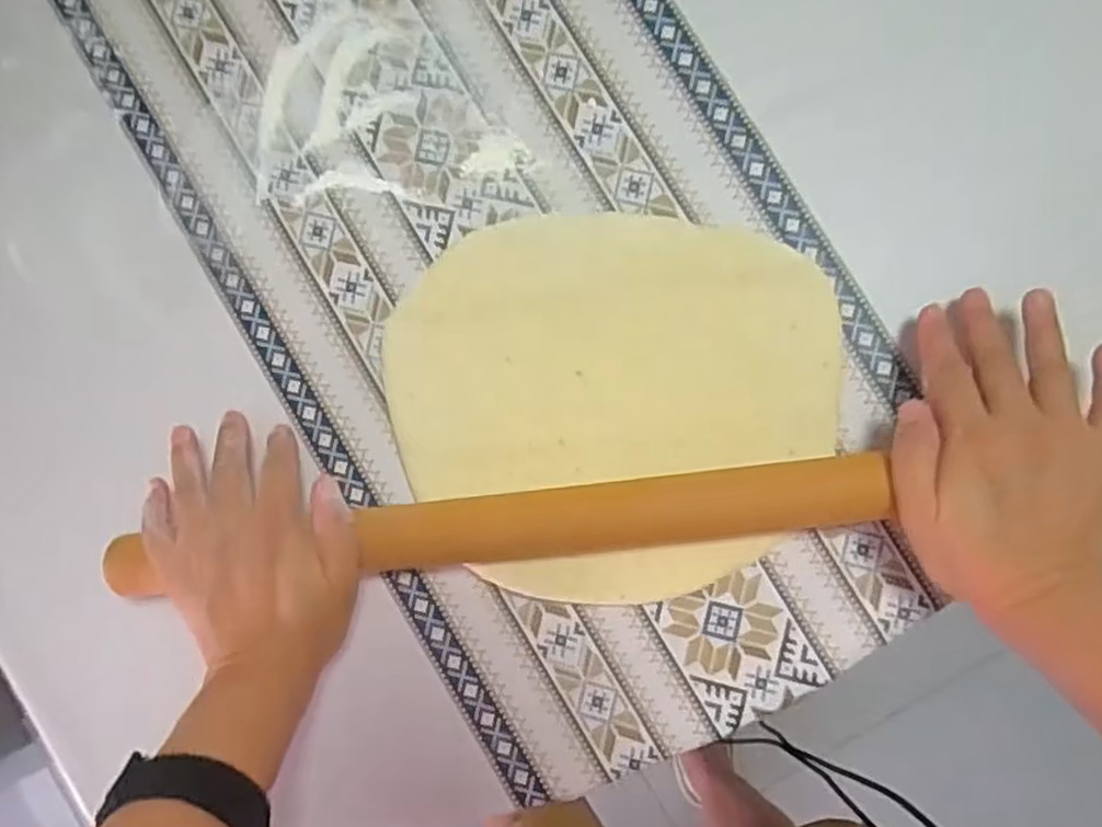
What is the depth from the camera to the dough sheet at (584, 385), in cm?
42.4
